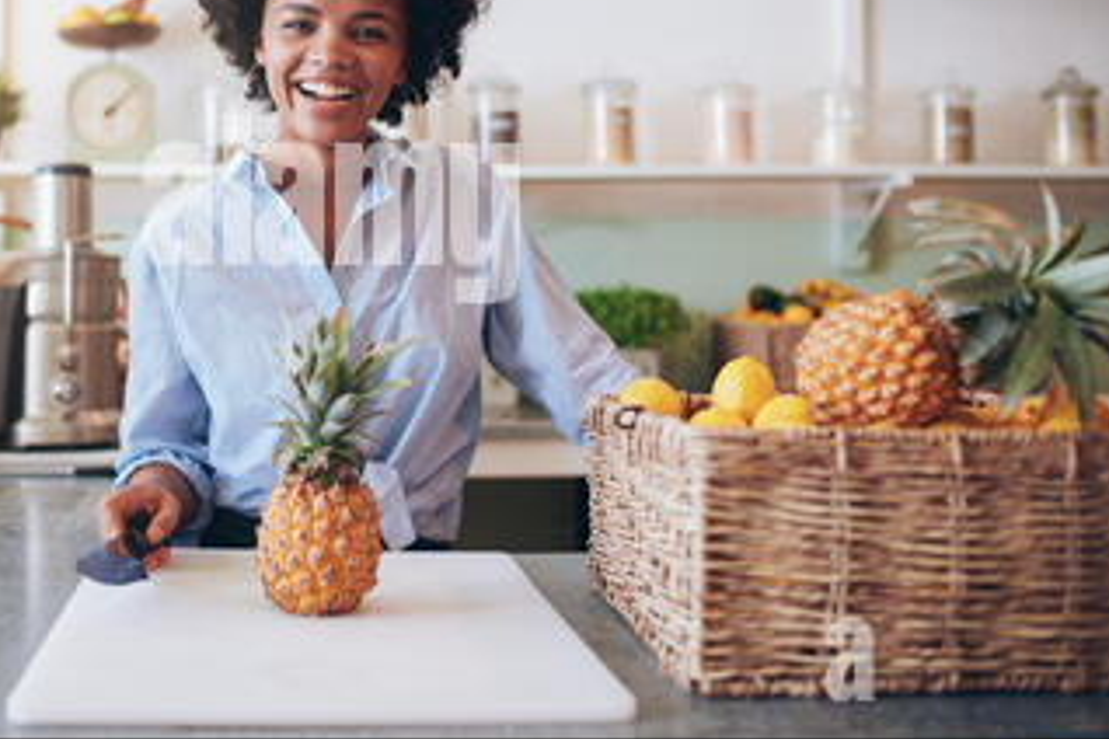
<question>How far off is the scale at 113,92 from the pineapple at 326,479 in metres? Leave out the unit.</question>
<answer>1.79</answer>
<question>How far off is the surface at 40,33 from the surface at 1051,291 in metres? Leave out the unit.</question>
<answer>2.26</answer>
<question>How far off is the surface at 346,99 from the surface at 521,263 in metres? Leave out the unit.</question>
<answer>0.30</answer>
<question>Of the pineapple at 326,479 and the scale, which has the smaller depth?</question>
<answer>pineapple</answer>
